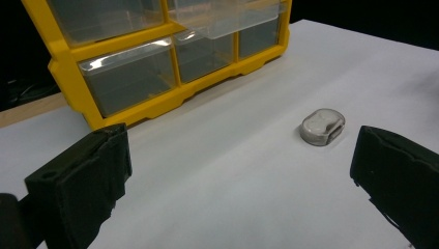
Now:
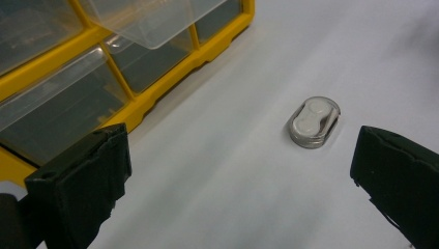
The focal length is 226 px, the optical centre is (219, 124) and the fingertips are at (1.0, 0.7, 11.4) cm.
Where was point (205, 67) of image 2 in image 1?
[239, 78]
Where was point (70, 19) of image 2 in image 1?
[157, 14]
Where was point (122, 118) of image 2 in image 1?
[167, 98]
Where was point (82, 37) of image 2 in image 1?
[160, 28]
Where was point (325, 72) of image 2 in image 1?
[339, 96]
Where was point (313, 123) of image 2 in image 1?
[321, 125]
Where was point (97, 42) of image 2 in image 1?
[169, 33]
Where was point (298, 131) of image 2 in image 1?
[307, 129]
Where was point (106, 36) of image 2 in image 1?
[176, 31]
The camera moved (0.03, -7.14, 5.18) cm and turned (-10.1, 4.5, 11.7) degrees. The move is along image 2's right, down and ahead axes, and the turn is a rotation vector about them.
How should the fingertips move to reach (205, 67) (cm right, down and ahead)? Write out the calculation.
Match in image 1: (239, 78)
Lens distortion: small
Corrected for the turn = (239, 78) rotated by (10.1, -4.5, -11.7) degrees = (207, 33)
Parallax in y = 33 − 67 = -34 px
Pixels from centre = 33 − 124 = -91 px
Depth = (focal length × move down − pixels from centre × move ahead) / parallax = (226 × (-7.14) − (-91) × 5.18) / (-34) = (-1613.64 − (-471.38)) / (-34) = -1142.26 / (-34) = 33.6 cm
Right of the camera = (x − centre x) × depth / focal length = (205 − 219) × 33.6 / 226 = -2.1 cm
Down from the camera = (y − centre y) × depth / focal length = (67 − 124) × 33.6 / 226 = -8.5 cm
From the fingertips = (right, down, depth) − fingertips = (-2.1, -8.5, 33.6) − (1.0, 0.7, 11.4) = (-3.1, -9.2, 22.2) cm
If I closed now, would that point be between the fingertips? no
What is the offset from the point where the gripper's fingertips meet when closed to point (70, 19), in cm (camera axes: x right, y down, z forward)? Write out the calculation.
Match in image 1: (157, 14)
Lens distortion: small
Corrected for the turn = (157, 14) rotated by (10.1, -4.5, -11.7) degrees = (101, -25)
Parallax in y = -25 − 19 = -44 px
Pixels from centre = -25 − 124 = -149 px
Depth = (focal length × move down − pixels from centre × move ahead) / parallax = (226 × (-7.14) − (-149) × 5.18) / (-44) = (-1613.64 − (-771.82)) / (-44) = -841.82 / (-44) = 19.1 cm
Right of the camera ≈ -12.8 cm
Down from the camera ≈ -9.0 cm
From the fingertips = (right, down, depth) − fingertips = (-12.8, -9.0, 19.1) − (1.0, 0.7, 11.4) = (-13.8, -9.7, 7.7) cm
If I closed now, would that point be between the fingertips? no
